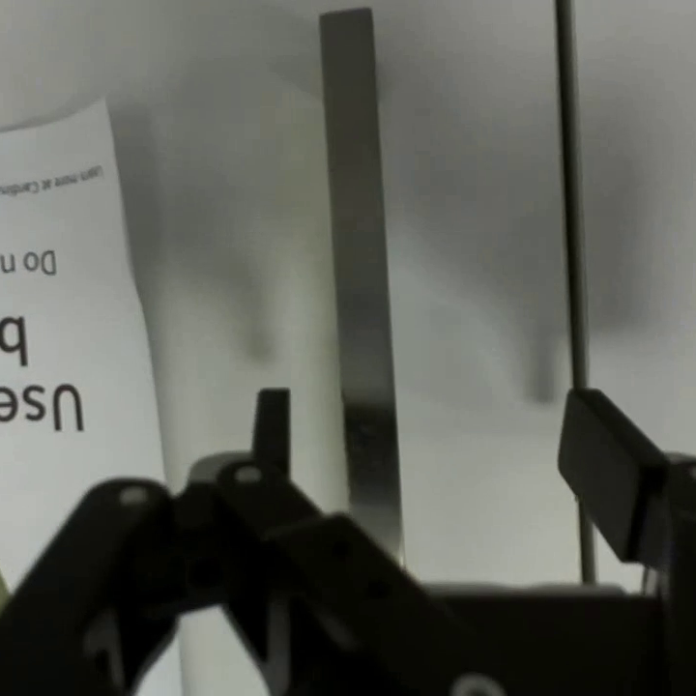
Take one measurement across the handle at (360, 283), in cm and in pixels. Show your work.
True span ~ 1.3 cm
Endpoints: (335, 285), (388, 282)
Apparent span = sqrt((388 - 335)**2 + (285 - 282)**2) = 53 px
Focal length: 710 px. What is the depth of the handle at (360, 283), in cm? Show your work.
Distance from the camera = focal length * true span / apparent span = 710 * 1.3 / 53 = 17.4 cm
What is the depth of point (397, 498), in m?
0.171
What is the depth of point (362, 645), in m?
0.077
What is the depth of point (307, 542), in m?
0.096
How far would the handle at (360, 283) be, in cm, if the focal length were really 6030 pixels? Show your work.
Distance from the camera = focal length * true span / apparent span = 6030 * 1.3 / 53 = 147.9 cm
